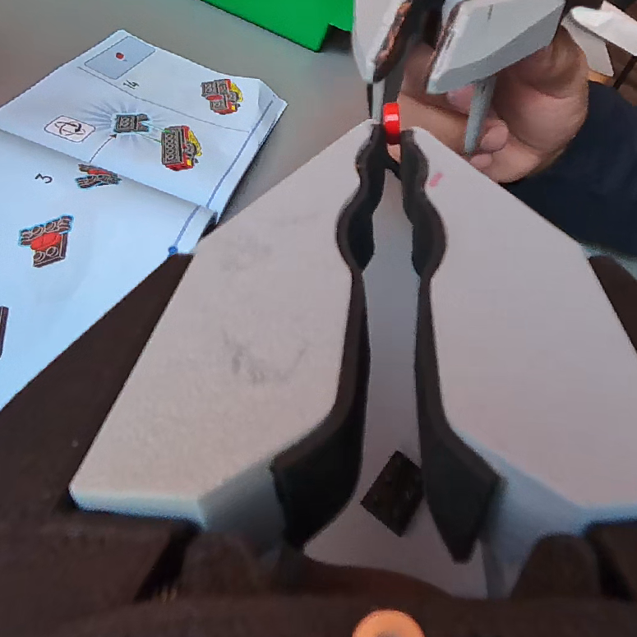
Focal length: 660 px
please estimate depth for the spot at column 380, row 49
A. 8 cm
B. 54 cm
C. 16 cm
D. 29 cm
=> C
depth from camera for the spot at column 440, row 146
A. 23 cm
B. 8 cm
C. 12 cm
D. 16 cm
=> C
Compute the norm of the vector from the spot at column 491, row 163 to the spot at column 368, row 430.
A. 62 cm
B. 29 cm
C. 13 cm
D. 6 cm
=> C
